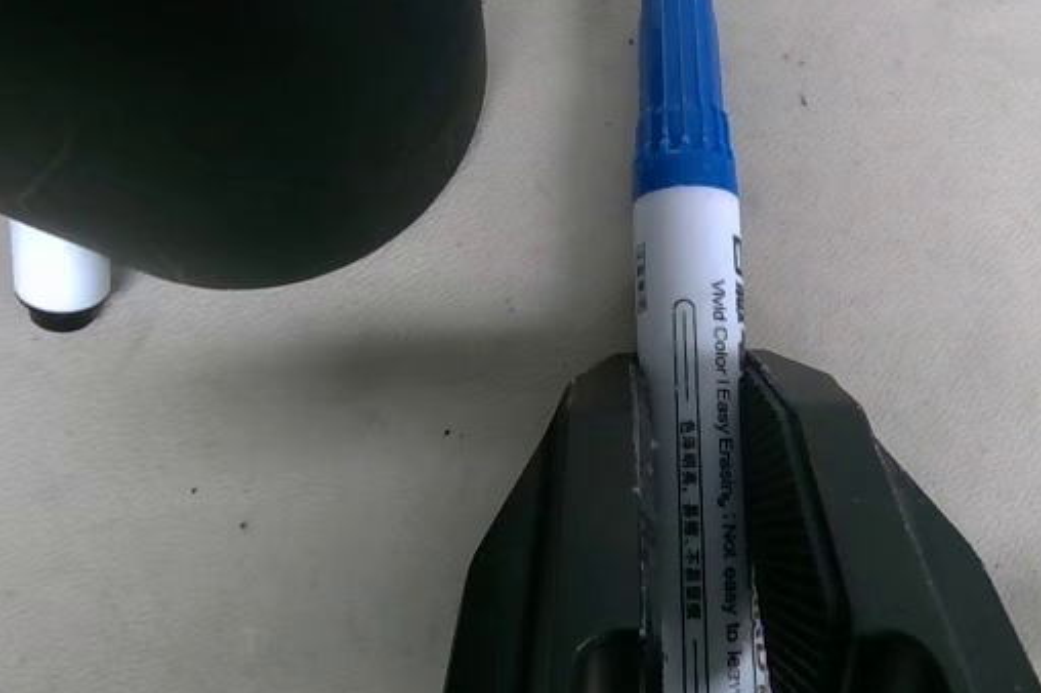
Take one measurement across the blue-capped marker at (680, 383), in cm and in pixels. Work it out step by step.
Actual size ≈ 1.0 cm
Edge pixels: (648, 385), (738, 381)
Apparent size = √((738 - 648)² + (385 - 381)²) = 90 px
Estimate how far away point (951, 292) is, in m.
0.113
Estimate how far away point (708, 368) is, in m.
0.093
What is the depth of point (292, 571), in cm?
9.5
